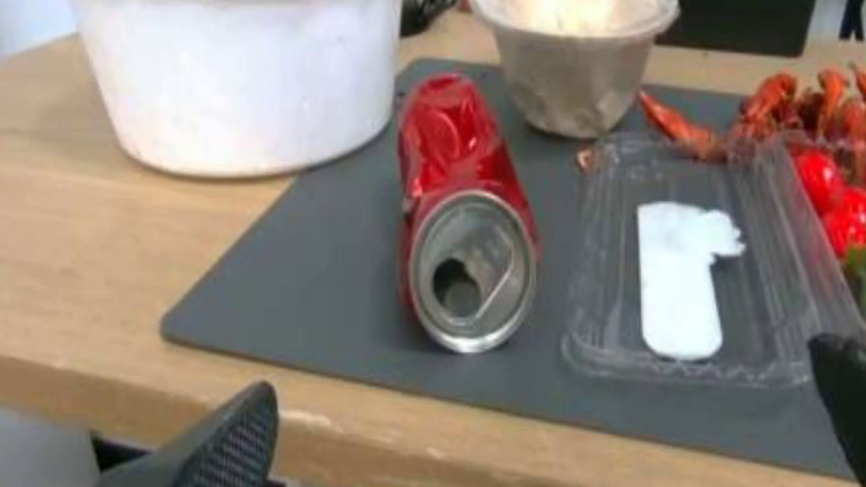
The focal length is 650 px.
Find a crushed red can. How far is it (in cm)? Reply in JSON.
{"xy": [470, 240], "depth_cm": 26.5}
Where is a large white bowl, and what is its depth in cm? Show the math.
Pixel: (241, 48)
Edges: (87, 53), (396, 46)
Span in the image = sqrt((396 - 87)^2 + (53 - 46)^2) = 309 px
True span ≈ 18.5 cm
Distance = focal length * true span / span in the image = 650 * 18.5 / 309 = 38.9 cm
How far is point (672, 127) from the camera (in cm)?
44.4
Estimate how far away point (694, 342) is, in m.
0.279
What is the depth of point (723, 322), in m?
0.293
